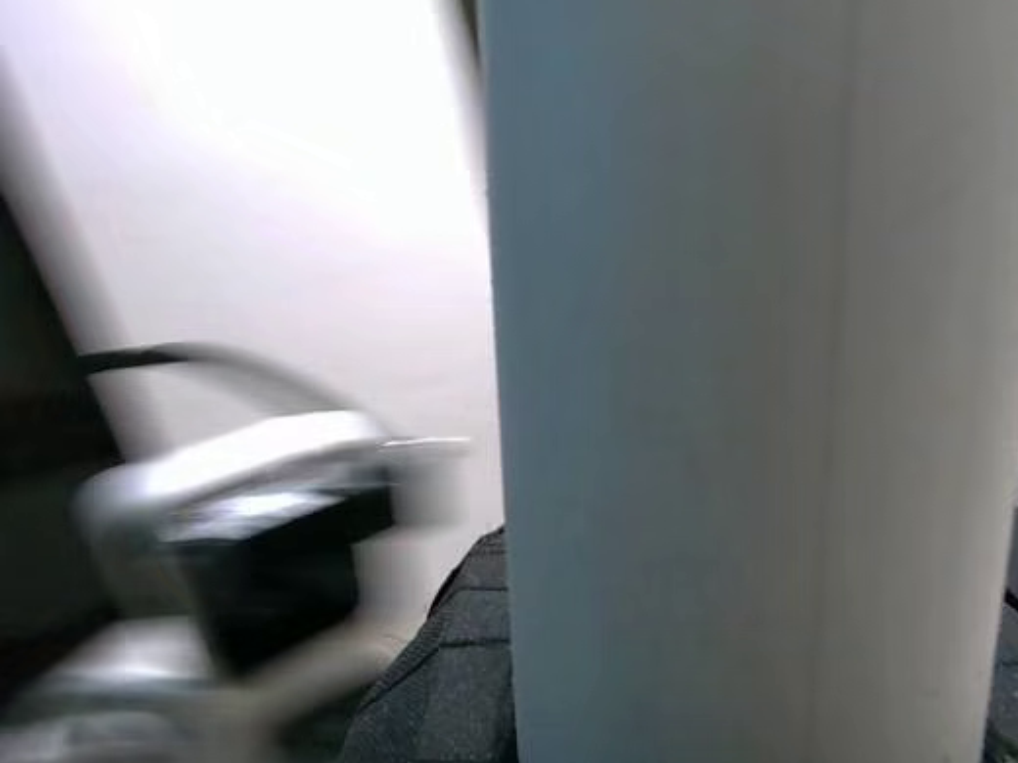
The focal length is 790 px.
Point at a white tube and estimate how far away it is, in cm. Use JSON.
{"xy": [772, 192], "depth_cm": 4.7}
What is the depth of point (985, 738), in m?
0.062
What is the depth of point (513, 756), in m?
0.061
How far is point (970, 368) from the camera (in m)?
0.052
